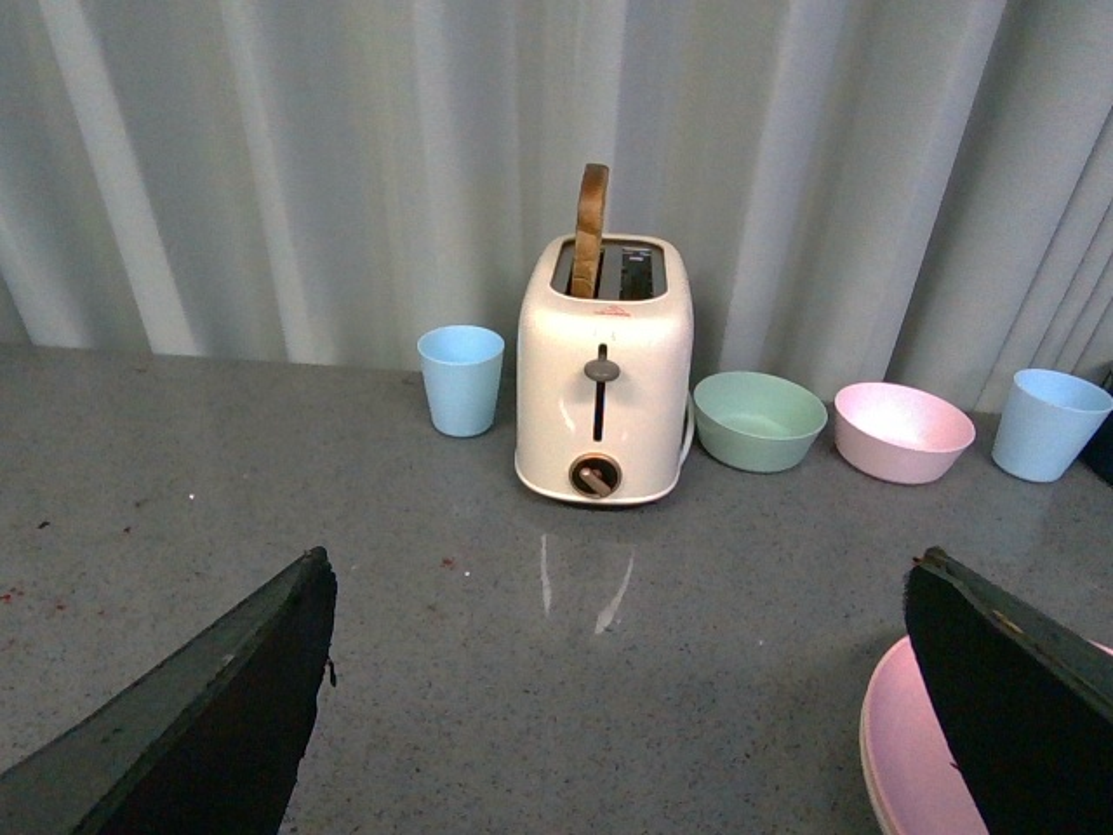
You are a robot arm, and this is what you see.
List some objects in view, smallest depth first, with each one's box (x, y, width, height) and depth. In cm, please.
- cream toaster: [515, 235, 179, 269], 49.3 cm
- light blue cup: [991, 369, 122, 113], 58.0 cm
- light blue cup: [417, 325, 87, 112], 59.0 cm
- pink bowl: [835, 383, 141, 101], 66.2 cm
- green bowl: [694, 372, 134, 101], 68.0 cm

